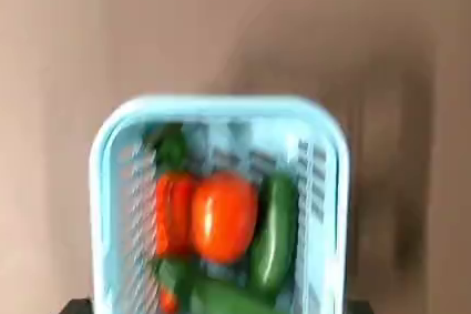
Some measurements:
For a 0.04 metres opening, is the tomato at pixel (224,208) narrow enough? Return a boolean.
False
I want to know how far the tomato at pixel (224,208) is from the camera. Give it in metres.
Close to 0.417 metres.
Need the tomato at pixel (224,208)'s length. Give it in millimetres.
Roughly 91 millimetres.
